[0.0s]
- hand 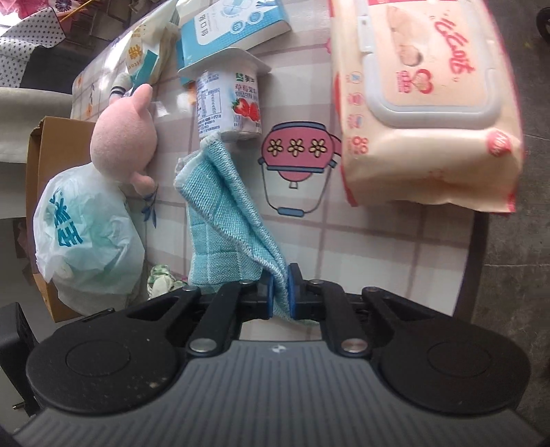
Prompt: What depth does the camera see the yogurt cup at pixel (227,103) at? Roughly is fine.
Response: 169 millimetres from the camera.

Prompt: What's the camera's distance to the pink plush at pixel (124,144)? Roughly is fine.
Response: Somewhere near 219 millimetres.

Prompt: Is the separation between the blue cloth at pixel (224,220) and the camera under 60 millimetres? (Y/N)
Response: N

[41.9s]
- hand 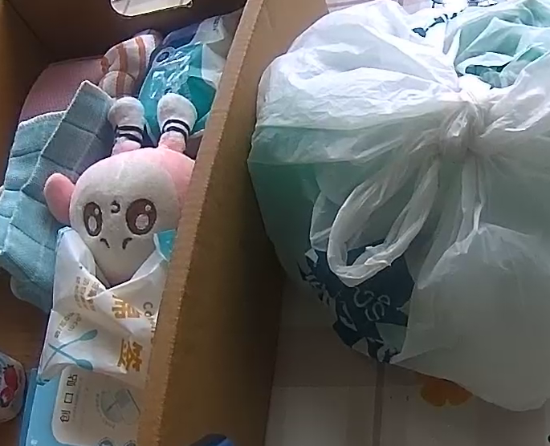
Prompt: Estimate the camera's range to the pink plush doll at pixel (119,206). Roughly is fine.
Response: The pink plush doll at pixel (119,206) sits about 344 millimetres away.

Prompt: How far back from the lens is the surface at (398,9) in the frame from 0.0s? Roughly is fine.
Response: I'd say 105 millimetres.

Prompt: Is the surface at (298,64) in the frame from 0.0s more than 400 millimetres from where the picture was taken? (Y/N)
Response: N

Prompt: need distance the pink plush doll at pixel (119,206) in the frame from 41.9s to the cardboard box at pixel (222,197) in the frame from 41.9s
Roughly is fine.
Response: It comes to 87 millimetres.

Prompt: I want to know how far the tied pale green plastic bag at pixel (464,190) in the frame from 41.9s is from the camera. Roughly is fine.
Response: 230 millimetres, roughly.

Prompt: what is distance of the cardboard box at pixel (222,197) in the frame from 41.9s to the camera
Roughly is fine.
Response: Approximately 288 millimetres.

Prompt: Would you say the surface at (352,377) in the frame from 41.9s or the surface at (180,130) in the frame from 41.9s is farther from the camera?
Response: I think the surface at (180,130) in the frame from 41.9s.

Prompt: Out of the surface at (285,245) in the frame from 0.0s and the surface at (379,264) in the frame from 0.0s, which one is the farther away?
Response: Looks like the surface at (285,245) in the frame from 0.0s.

